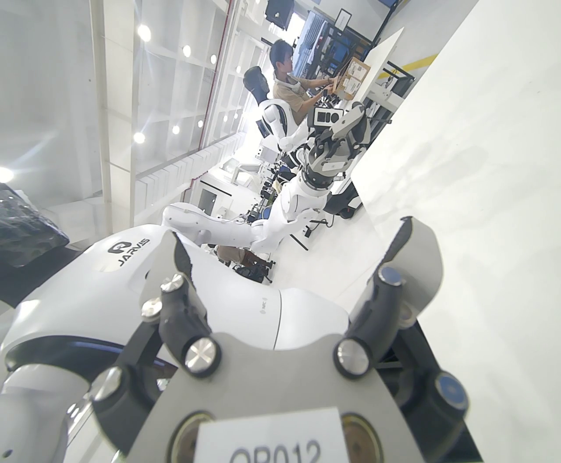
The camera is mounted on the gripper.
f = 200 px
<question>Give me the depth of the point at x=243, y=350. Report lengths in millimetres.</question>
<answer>65</answer>
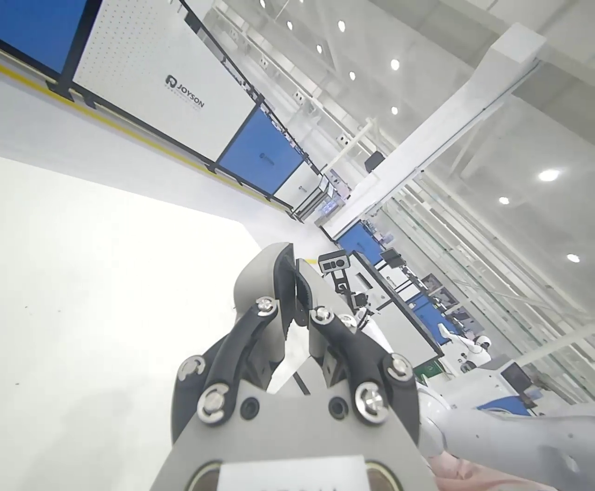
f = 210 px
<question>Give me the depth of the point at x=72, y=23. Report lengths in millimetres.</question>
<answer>1137</answer>
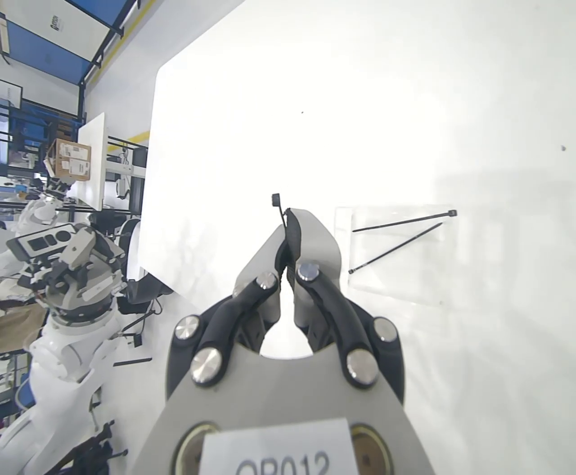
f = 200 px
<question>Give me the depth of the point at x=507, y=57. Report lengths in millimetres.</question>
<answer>157</answer>
